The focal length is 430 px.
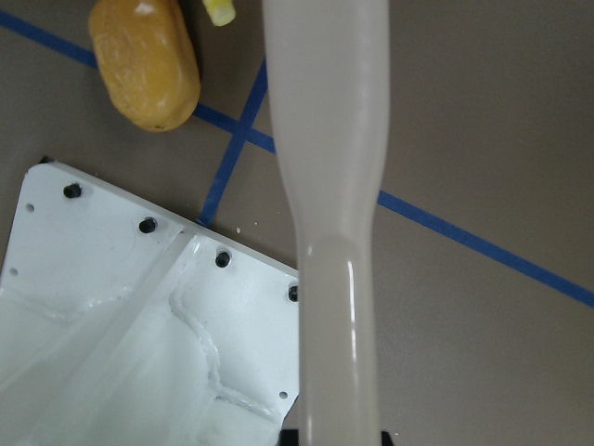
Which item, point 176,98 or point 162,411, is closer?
point 176,98

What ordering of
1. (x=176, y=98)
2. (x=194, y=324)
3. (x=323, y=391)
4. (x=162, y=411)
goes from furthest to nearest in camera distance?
(x=194, y=324)
(x=162, y=411)
(x=176, y=98)
(x=323, y=391)

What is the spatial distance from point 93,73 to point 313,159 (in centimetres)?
25.0

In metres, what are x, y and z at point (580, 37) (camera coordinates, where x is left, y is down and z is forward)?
(-0.179, -0.116, 0.270)

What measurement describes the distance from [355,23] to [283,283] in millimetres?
228

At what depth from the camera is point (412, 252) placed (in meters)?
0.321

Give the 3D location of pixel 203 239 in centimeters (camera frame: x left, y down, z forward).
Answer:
(7.0, 1.3, 31.8)

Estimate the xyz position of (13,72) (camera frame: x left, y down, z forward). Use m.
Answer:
(0.206, -0.107, 0.309)

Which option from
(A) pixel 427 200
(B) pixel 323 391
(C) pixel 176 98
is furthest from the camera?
(A) pixel 427 200

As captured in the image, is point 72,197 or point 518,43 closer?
point 518,43

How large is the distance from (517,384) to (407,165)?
0.658 feet

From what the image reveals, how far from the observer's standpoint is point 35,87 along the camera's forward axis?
12.23 inches

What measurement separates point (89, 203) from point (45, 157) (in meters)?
0.051

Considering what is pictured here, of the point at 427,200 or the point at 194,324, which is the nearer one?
the point at 427,200

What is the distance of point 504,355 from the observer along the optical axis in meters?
0.338

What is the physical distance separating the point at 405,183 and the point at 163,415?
22.8 centimetres

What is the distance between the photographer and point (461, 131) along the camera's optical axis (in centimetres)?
29.3

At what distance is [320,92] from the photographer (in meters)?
0.123

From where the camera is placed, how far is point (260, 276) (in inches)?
12.76

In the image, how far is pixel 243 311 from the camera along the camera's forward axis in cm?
33.5

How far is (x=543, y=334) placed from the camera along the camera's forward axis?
33.0cm

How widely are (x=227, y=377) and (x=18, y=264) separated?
0.191 meters

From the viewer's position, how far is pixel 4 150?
32.7cm
